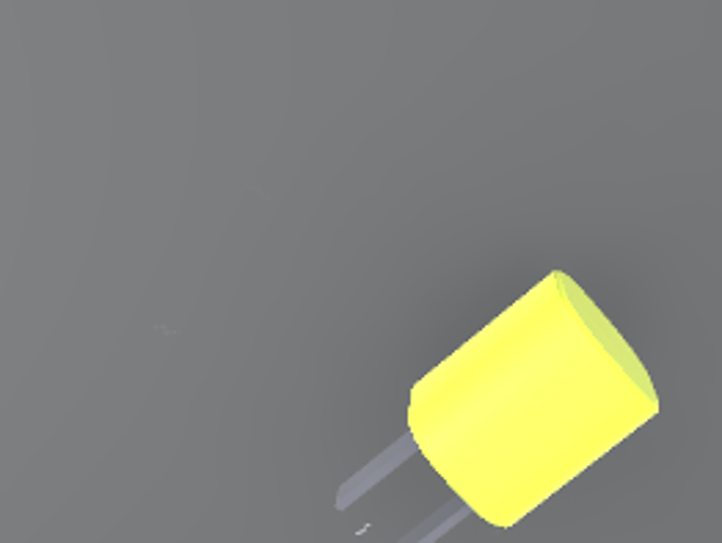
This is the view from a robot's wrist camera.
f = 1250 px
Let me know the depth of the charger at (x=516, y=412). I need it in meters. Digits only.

0.167

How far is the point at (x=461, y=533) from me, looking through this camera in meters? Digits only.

0.202

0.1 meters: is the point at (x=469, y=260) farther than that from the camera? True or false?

true

